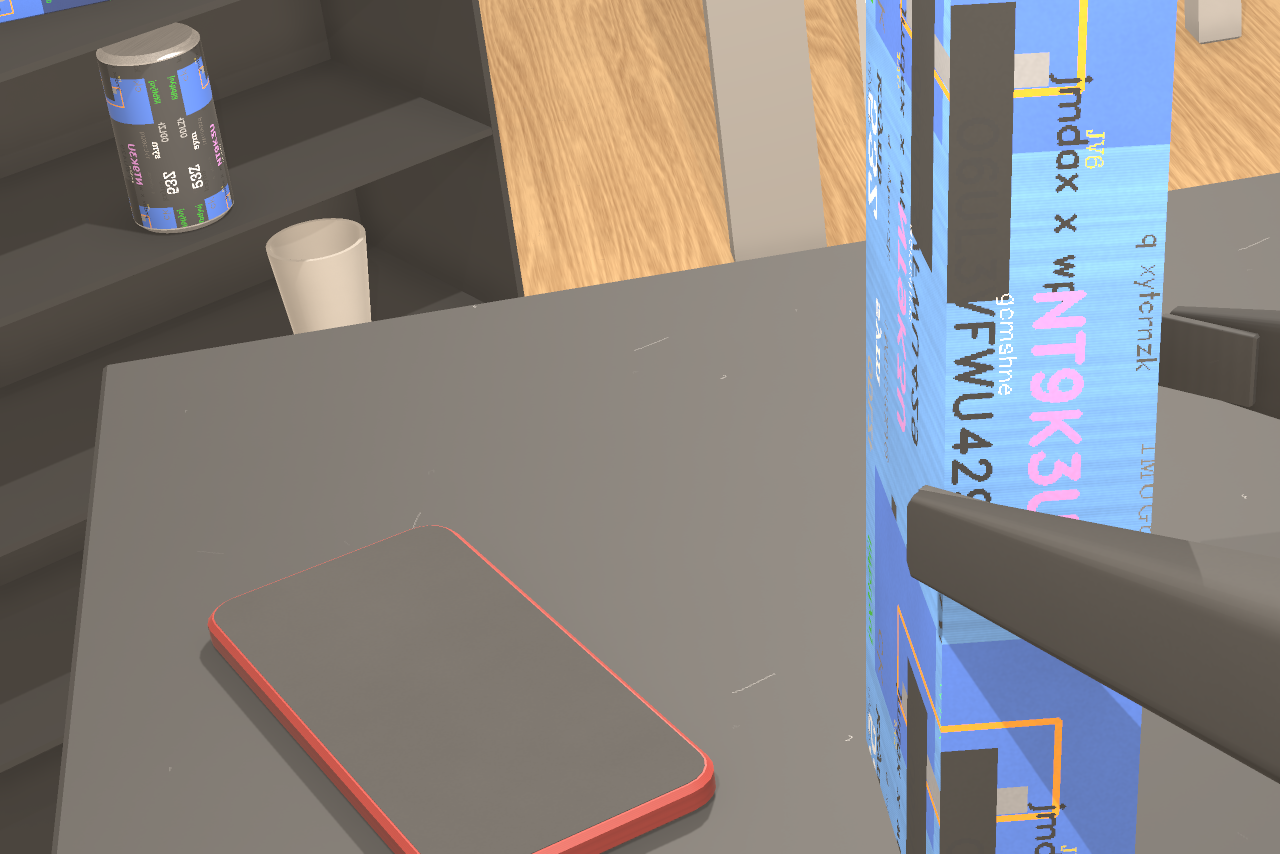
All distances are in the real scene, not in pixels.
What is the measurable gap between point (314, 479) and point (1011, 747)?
37.7cm

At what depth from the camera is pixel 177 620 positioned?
2.428 feet

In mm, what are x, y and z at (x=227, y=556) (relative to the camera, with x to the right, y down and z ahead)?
(-118, 37, 767)

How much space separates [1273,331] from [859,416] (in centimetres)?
30.8

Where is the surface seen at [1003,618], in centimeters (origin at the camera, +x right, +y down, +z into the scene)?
(5.8, 3.1, 42.9)

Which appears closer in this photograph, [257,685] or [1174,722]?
[1174,722]

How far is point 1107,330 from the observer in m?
0.431

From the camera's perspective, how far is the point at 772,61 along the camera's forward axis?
9.412 ft

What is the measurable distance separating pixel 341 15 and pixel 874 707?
57.78 inches

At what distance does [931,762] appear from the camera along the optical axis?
472 mm

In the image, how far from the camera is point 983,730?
460 mm

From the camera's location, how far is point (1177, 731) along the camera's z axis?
0.641m

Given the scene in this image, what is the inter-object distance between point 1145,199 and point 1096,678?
0.075 meters

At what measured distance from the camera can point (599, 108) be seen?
135.46 inches

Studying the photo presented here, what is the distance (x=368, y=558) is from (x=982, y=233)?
0.350 m

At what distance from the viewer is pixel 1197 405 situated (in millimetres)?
777

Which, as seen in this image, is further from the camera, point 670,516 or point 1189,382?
point 670,516

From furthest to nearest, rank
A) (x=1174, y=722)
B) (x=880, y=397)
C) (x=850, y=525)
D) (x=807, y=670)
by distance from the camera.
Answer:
(x=850, y=525) → (x=807, y=670) → (x=880, y=397) → (x=1174, y=722)

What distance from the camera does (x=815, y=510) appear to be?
751mm

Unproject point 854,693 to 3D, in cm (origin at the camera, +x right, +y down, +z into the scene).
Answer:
(5.4, 6.7, 67.1)

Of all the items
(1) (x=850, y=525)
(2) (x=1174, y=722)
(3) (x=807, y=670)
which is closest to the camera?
(2) (x=1174, y=722)

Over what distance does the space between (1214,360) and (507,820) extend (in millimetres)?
216

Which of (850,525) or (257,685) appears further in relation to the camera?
(850,525)
